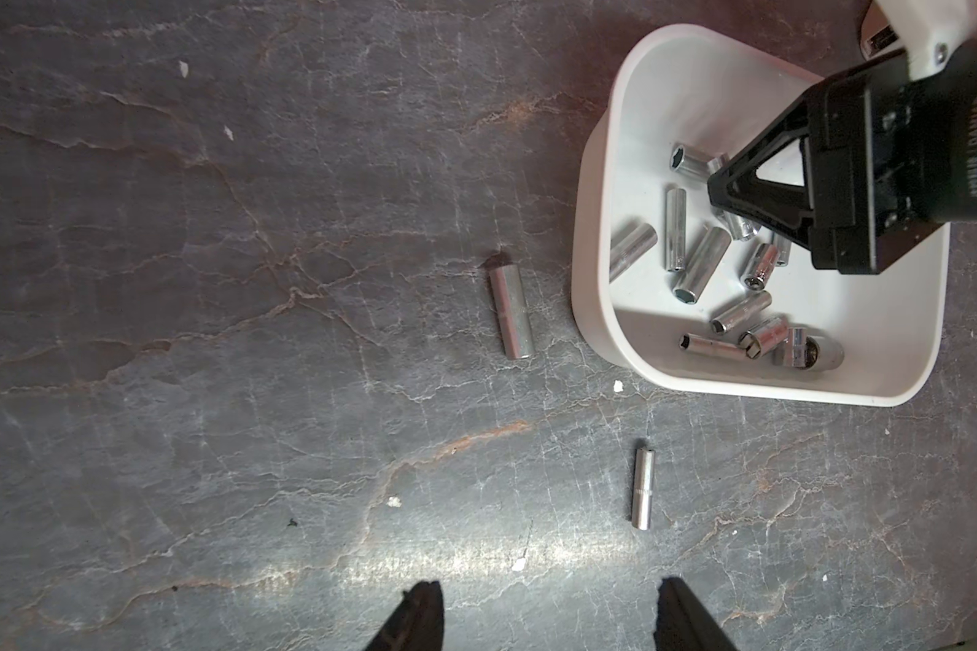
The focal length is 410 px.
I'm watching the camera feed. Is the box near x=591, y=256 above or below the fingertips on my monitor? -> above
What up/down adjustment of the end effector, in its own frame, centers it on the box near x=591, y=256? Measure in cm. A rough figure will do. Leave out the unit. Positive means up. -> 4
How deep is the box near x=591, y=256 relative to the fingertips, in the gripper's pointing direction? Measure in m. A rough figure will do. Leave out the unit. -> 0.14
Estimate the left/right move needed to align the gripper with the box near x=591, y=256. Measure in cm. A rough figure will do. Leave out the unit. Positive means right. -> 2
